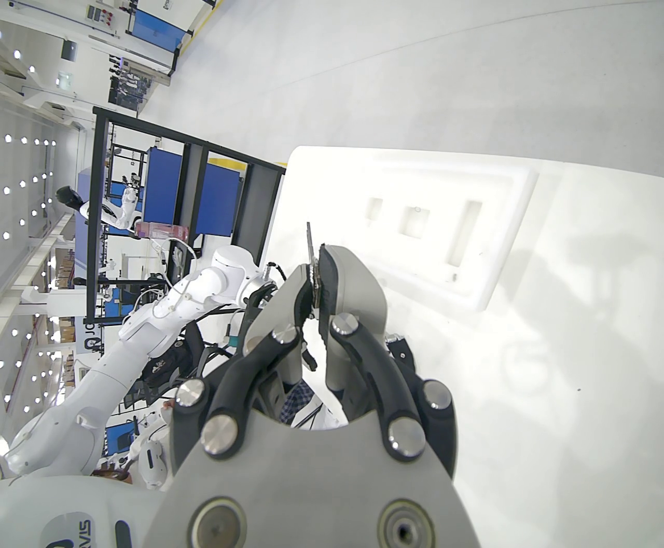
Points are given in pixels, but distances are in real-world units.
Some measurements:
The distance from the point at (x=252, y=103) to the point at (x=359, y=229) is 2.4 m.
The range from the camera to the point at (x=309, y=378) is 0.6 m.
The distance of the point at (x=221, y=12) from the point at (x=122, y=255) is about 4.2 m.
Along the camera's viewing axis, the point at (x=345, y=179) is 0.6 m out.
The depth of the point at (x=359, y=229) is 0.5 m.
